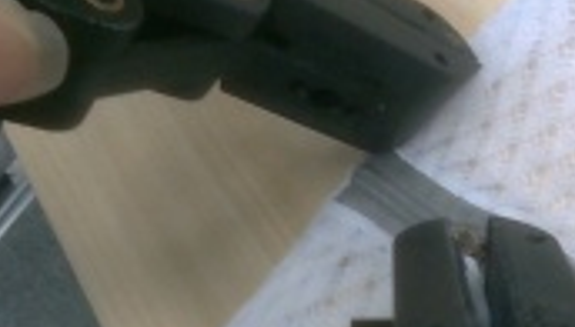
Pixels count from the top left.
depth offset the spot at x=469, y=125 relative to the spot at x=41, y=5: 5 cm
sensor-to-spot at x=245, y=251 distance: 16 cm
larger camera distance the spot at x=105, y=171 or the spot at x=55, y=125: The spot at x=105, y=171
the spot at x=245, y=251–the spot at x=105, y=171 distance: 5 cm
